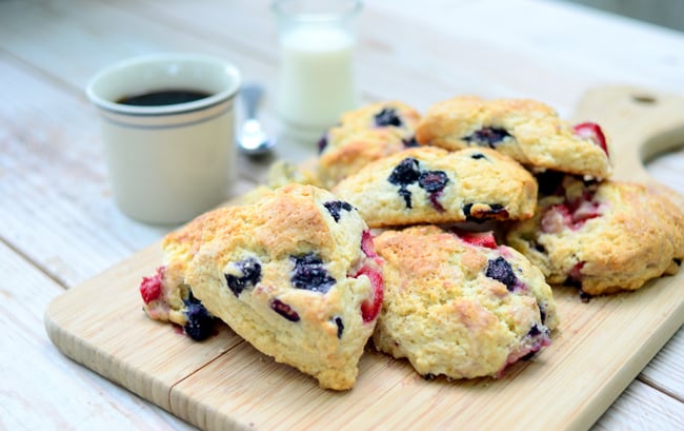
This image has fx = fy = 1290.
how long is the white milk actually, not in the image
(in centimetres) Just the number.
6.1
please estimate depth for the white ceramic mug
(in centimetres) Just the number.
67.2
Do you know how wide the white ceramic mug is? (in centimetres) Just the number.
9.0
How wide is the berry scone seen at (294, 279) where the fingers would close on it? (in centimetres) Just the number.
8.4
